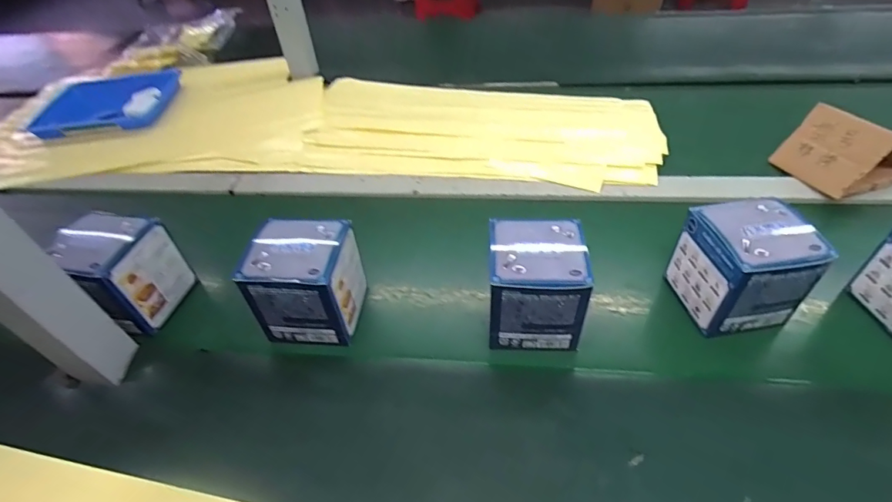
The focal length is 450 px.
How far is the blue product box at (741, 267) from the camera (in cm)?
40.7
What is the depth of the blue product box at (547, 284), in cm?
40.7
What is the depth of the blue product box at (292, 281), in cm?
42.9
